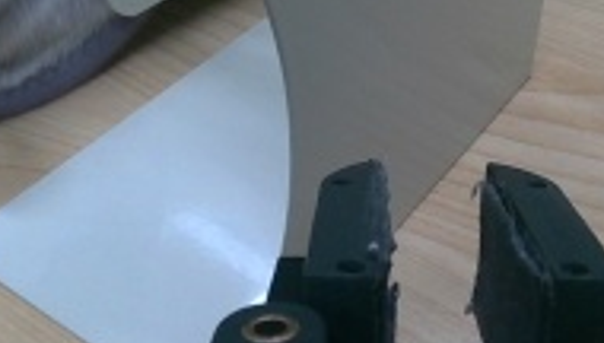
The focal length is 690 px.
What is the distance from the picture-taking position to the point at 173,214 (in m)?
0.173

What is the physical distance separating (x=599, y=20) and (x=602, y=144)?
6.5cm

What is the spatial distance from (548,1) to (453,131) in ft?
0.306

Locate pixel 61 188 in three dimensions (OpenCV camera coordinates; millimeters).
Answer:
(-60, 5, 184)

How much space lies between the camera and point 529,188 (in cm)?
9.2

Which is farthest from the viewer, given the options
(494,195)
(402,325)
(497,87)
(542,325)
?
(497,87)

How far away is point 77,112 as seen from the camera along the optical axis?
0.208 meters

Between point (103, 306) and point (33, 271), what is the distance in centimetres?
2.1

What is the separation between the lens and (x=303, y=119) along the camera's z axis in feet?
0.353

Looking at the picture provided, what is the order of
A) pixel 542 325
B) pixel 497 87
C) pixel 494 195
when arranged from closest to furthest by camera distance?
1. pixel 542 325
2. pixel 494 195
3. pixel 497 87

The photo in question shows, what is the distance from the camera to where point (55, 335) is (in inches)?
5.89

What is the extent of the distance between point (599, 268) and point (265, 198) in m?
0.111

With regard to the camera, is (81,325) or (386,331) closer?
(386,331)

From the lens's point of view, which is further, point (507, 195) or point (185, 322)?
point (185, 322)

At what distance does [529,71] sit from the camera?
0.650ft

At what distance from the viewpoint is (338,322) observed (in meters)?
0.075

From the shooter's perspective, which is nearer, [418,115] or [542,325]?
[542,325]

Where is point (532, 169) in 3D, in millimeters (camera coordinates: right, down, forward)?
(60, 0, 174)

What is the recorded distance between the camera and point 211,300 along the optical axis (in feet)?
0.501

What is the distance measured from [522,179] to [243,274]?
0.080 meters

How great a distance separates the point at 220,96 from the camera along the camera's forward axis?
0.682 ft

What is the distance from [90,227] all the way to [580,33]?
16.0 cm

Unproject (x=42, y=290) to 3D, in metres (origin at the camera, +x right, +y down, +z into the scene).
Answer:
(-0.057, 0.027, 0.159)
